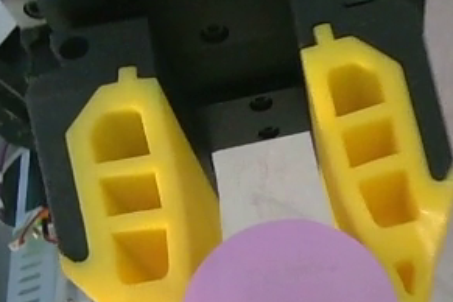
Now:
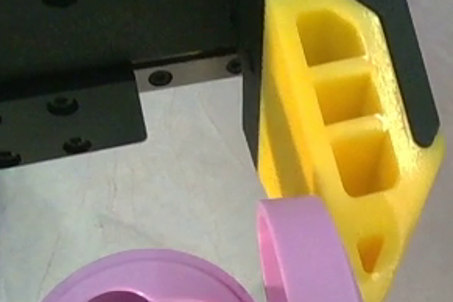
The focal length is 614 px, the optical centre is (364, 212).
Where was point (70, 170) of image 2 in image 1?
[227, 154]
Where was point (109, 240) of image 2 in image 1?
[264, 216]
